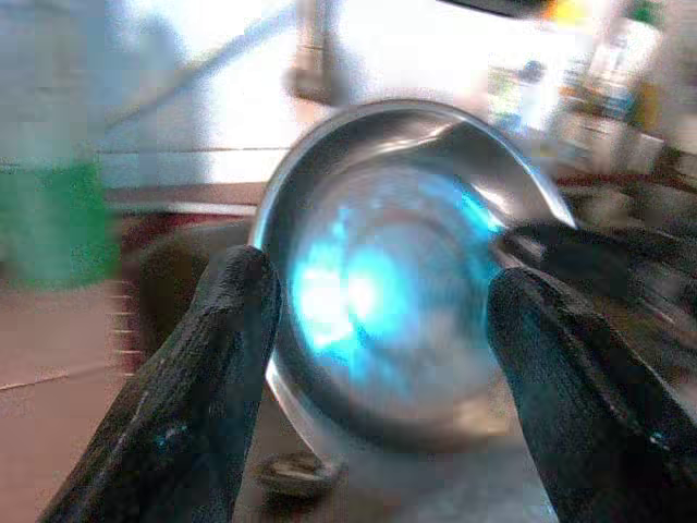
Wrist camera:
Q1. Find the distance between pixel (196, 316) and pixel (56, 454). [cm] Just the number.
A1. 16.5

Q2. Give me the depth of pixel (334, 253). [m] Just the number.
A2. 0.215

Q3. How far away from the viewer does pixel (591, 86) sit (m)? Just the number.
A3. 0.666

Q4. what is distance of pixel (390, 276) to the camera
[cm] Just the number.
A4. 22.1

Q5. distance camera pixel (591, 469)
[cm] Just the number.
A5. 6.5

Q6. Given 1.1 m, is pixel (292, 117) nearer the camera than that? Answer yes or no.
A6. yes

